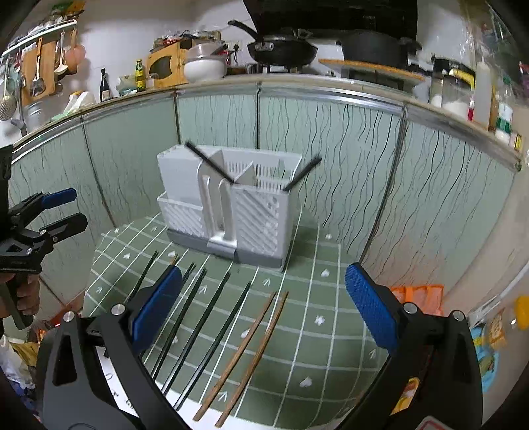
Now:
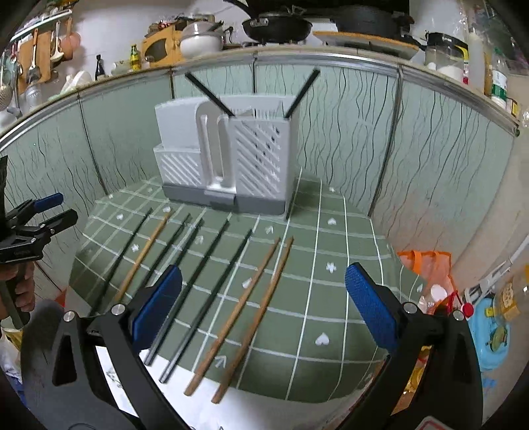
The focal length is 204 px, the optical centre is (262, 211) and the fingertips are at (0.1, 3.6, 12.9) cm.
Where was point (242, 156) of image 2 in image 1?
[242, 219]
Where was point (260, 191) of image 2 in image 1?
[258, 248]
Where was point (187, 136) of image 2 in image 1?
[189, 190]
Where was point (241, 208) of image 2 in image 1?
[241, 260]
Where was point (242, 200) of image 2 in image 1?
[242, 254]
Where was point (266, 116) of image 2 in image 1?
[267, 180]
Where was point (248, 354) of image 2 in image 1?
[245, 392]
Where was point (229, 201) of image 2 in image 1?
[230, 254]
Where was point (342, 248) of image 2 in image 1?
[331, 301]
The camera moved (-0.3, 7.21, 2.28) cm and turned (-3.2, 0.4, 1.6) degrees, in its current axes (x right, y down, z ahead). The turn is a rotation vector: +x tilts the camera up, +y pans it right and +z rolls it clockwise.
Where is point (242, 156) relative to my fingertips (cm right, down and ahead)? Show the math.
In image 1: (242, 219)
Lens distortion: small
Corrected for the turn = (242, 219) rotated by (3.2, -0.4, -1.6) degrees = (241, 208)
Parallax in y = 208 − 156 = 52 px
Pixels from centre = 208 − 211 = -3 px
Depth = (focal length × move down − pixels from centre × move ahead) / parallax = (204 × 7.21 − (-3) × 2.28) / 52 = (1470.84 − (-6.84)) / 52 = 1477.68 / 52 = 28.4 cm
Right of the camera ≈ -2.8 cm
Down from the camera ≈ -7.9 cm
From the fingertips = (right, down, depth) − fingertips = (-2.8, -7.9, 28.4) − (0.1, 3.6, 12.9) = (-2.9, -11.5, 15.5) cm
Between the fingers? no
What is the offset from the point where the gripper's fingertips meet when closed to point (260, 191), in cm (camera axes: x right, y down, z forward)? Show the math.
In image 1: (258, 248)
Lens distortion: small
Corrected for the turn = (258, 248) rotated by (3.2, -0.4, -1.6) degrees = (257, 236)
Parallax in y = 236 − 191 = 45 px
Pixels from centre = 236 − 211 = 25 px
Depth = (focal length × move down − pixels from centre × move ahead) / parallax = (204 × 7.21 − 25 × 2.28) / 45 = (1470.84 − 57) / 45 = 1413.84 / 45 = 31.4 cm
Right of the camera ≈ -0.4 cm
Down from the camera ≈ -3.2 cm
From the fingertips = (right, down, depth) − fingertips = (-0.4, -3.2, 31.4) − (0.1, 3.6, 12.9) = (-0.5, -6.8, 18.5) cm
Between the fingers? no
